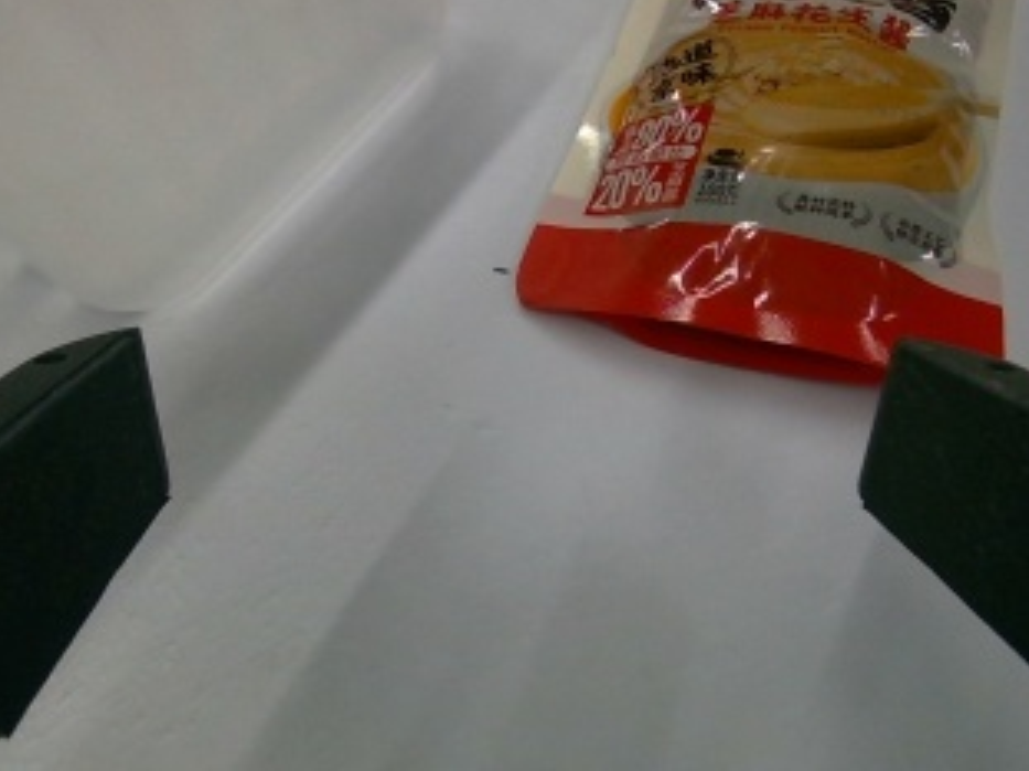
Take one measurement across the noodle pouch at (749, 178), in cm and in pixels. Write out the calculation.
Physical size ≈ 9.1 cm
Edge pixels: (558, 176), (985, 181)
Size in pixels = √((985 - 558)² + (181 - 176)²) = 427 px
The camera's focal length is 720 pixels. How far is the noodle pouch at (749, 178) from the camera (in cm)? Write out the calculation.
Depth = focal length × physical size / size in pixels = 720 × 9.1 / 427 = 15.3 cm
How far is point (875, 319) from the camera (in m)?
0.131
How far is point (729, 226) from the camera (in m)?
0.141
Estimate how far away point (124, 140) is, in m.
0.140
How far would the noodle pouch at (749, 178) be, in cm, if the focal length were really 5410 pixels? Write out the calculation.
Depth = focal length × physical size / size in pixels = 5410 × 9.1 / 427 = 115.3 cm
